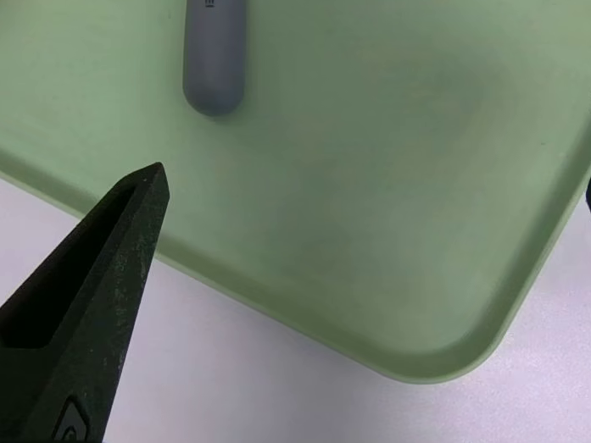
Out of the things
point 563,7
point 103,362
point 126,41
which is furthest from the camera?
point 126,41

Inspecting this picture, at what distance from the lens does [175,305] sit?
24.2 centimetres

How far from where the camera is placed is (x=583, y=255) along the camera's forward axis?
0.699 feet

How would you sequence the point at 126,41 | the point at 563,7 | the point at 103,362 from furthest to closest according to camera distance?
the point at 126,41 → the point at 563,7 → the point at 103,362

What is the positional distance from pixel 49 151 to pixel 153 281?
7.2 cm

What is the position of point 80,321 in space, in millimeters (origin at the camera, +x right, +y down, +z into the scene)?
(-29, 14, 78)

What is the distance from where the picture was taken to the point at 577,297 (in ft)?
0.707

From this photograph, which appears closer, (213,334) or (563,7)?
(563,7)

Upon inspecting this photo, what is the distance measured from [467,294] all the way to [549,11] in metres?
0.115

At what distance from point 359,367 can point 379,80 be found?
0.392 ft

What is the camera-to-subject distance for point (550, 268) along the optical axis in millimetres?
216

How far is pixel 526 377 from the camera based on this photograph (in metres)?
0.223

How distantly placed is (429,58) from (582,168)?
0.073 m

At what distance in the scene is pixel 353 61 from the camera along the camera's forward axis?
0.710ft

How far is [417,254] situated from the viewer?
0.730ft

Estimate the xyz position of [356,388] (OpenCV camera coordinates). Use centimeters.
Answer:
(2.6, 7.1, 23.4)

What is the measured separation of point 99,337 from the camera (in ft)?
0.280

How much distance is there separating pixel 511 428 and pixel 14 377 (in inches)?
8.30

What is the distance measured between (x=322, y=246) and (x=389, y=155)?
4.6 cm

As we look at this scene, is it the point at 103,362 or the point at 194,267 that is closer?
the point at 103,362

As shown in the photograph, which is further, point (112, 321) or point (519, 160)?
point (519, 160)

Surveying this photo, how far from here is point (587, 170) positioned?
0.205 m

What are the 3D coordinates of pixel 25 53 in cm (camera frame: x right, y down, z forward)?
(-11.4, -7.1, 23.7)
